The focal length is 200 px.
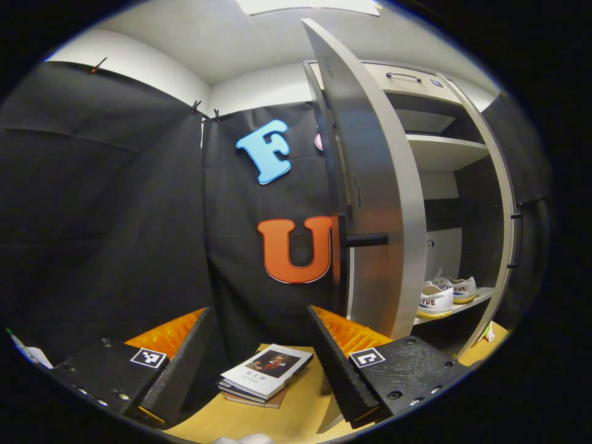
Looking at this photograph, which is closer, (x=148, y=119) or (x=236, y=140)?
(x=148, y=119)

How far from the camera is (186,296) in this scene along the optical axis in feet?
2.151

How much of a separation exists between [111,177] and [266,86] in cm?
144.5

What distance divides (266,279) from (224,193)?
1.596ft

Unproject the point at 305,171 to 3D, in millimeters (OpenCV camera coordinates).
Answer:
(47, -254, 856)

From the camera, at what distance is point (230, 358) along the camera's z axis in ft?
2.753

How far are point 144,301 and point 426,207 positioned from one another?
3.397ft

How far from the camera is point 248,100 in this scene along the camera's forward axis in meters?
1.240

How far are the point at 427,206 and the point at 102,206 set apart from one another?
1.054 m

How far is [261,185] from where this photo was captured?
2.824 feet

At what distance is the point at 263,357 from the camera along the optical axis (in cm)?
52.6

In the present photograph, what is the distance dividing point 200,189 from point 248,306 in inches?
26.05

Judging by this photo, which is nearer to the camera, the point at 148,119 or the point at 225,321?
the point at 148,119

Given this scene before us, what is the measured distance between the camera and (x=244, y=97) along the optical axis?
1.252 m

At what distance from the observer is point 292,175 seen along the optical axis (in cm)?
85.8

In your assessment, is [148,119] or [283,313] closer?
[148,119]

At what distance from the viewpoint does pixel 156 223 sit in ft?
1.932

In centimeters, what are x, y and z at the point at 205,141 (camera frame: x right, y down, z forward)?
(-45.0, -47.7, 85.8)

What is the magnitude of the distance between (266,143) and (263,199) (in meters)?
0.311

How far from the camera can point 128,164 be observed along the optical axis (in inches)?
18.49

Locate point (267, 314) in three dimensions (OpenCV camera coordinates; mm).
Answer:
(-119, 489, 823)
